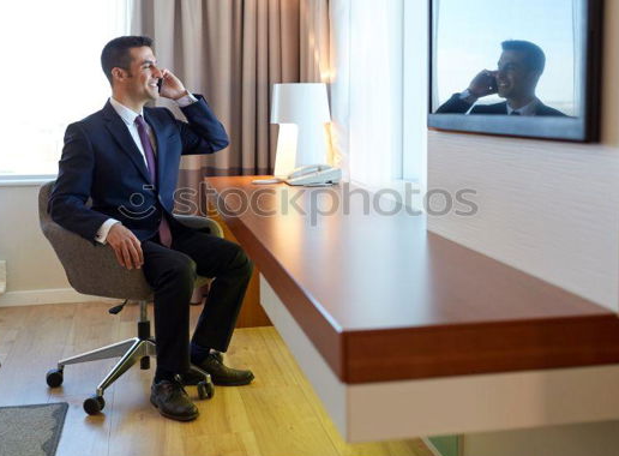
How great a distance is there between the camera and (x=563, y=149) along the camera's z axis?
1.42 meters

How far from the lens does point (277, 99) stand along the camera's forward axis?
3.65 m

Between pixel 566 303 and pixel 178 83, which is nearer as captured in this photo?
pixel 566 303

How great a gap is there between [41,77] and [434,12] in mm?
2968

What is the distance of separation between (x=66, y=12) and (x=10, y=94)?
548 millimetres

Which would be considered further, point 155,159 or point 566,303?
point 155,159

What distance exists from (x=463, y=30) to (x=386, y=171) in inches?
52.7

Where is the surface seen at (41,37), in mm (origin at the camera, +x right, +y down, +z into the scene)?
(-1480, -1050, 4345)

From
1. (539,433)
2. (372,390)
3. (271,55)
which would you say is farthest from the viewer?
(271,55)

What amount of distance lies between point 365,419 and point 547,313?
338 mm

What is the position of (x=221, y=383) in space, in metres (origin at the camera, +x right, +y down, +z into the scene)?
(-0.33, 0.58, 3.01)

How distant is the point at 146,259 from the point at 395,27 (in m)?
1.32

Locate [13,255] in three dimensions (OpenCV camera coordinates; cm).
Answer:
(-163, 15, 437)

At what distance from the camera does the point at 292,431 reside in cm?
255

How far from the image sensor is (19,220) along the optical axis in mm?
4354

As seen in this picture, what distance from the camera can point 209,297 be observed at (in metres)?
3.00

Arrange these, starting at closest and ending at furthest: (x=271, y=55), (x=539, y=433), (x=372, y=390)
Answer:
1. (x=372, y=390)
2. (x=539, y=433)
3. (x=271, y=55)

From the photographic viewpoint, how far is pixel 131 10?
4.18m

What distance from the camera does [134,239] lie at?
2.72 meters

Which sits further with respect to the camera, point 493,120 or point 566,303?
point 493,120

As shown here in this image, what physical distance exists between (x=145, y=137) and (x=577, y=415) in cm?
216

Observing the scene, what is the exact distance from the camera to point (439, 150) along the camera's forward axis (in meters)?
2.04

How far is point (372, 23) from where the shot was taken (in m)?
3.20
